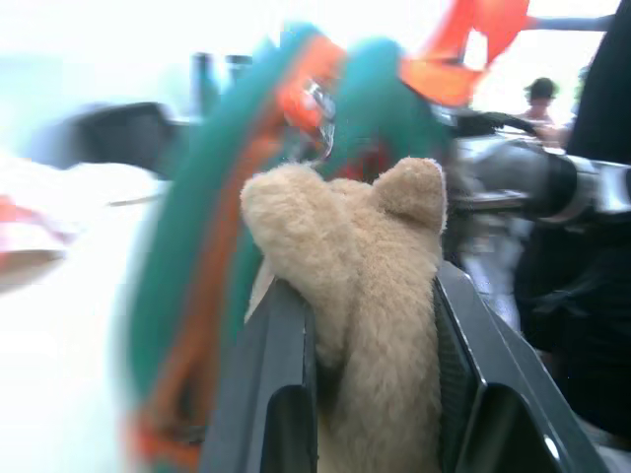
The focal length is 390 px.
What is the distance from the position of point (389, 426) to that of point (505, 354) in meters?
0.023

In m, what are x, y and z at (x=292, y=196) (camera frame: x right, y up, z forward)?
(-0.004, 0.008, 0.074)

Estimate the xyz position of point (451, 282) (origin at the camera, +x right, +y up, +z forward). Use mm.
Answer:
(26, -9, 75)

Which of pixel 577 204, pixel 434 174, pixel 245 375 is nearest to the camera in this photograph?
pixel 245 375

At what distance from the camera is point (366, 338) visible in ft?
0.229

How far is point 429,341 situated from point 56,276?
488 millimetres

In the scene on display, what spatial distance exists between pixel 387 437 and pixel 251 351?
2.8cm

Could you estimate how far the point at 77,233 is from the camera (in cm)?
49.3

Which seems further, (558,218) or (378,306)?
(558,218)

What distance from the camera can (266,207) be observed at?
0.235 ft

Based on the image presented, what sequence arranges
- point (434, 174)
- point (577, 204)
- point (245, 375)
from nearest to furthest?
point (245, 375), point (434, 174), point (577, 204)

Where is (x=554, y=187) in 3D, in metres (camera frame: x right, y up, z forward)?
(0.178, 0.038, 0.286)

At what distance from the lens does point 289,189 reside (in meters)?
0.074

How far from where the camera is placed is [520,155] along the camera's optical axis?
27.5 cm

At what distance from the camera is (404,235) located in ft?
0.275

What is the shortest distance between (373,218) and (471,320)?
31mm

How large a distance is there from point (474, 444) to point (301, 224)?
0.152 feet

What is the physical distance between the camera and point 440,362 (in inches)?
2.74

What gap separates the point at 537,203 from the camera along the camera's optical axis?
0.943 feet

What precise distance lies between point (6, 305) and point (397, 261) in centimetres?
45.6

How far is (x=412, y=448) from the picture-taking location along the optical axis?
6.6 cm

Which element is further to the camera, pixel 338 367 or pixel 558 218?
pixel 558 218
